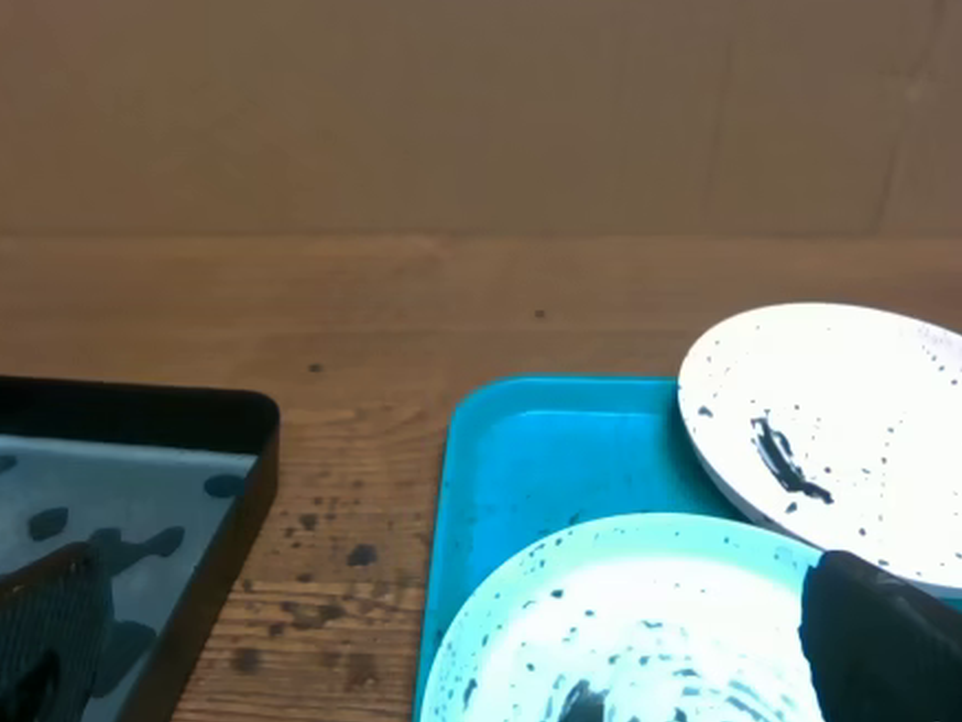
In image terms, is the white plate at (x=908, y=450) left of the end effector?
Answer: No
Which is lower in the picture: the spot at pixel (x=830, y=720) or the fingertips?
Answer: The spot at pixel (x=830, y=720)
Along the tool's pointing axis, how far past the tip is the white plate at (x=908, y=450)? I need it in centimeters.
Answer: About 21.1 centimeters
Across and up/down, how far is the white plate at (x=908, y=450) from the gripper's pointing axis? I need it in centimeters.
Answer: Right: 21.7 centimeters, down: 13.0 centimeters
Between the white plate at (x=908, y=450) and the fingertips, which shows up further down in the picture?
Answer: The fingertips
